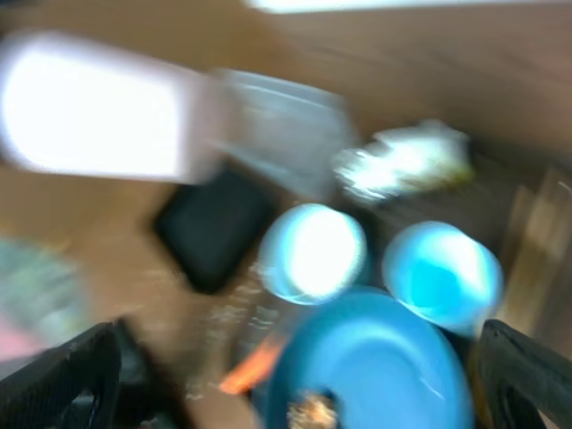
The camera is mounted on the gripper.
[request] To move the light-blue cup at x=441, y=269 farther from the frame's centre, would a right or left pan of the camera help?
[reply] Left.
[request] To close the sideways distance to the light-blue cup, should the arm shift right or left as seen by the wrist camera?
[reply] Right.
